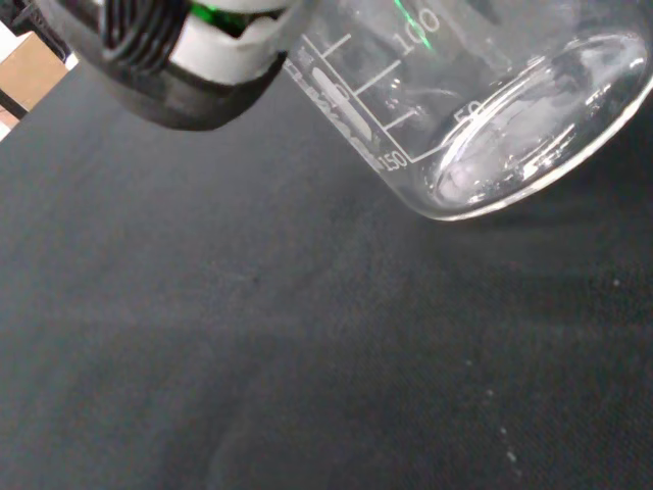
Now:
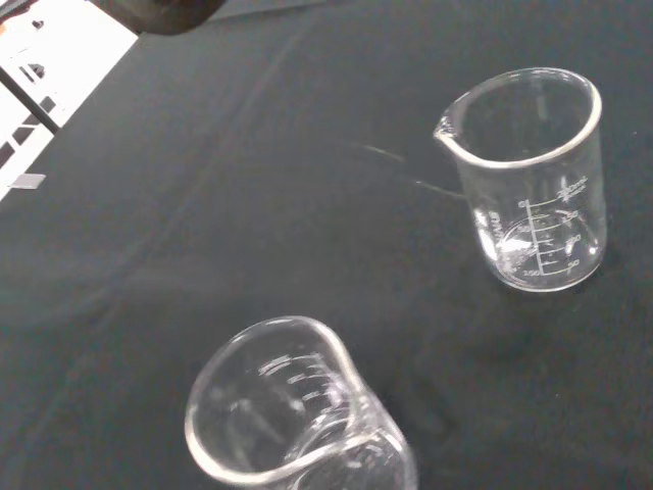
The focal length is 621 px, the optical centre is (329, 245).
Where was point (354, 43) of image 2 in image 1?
out of view
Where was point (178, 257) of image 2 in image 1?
[10, 271]
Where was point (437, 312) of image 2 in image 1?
[307, 319]
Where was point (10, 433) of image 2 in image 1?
out of view
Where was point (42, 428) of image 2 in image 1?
out of view
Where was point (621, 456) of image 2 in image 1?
out of view
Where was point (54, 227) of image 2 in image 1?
out of view
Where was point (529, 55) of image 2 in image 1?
out of view
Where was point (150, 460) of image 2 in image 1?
out of view
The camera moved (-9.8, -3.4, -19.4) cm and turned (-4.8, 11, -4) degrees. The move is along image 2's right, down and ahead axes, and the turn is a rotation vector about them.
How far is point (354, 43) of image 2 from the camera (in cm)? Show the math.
In image 1: out of view, so can't triangulate
Depth by eye ≈ 56.9 cm
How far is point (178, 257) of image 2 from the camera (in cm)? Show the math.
In image 1: (10, 271)
Lens distortion: small
Without the rotation = (10, 271) rotated by (4.8, -11, 4) degrees = (-159, 189)
Disparity in x = -159 − 178 = -337 px
Pixels from centre = -159 − 329 = -488 px
Depth = (focal length × move right − pixels from centre × move ahead) / disparity = (621 × (-9.8) − (-488) × (-19.4)) / (-337) = (-6085.8 − 9467.2) / (-337) = -15553 / (-337) = 46.2 cm
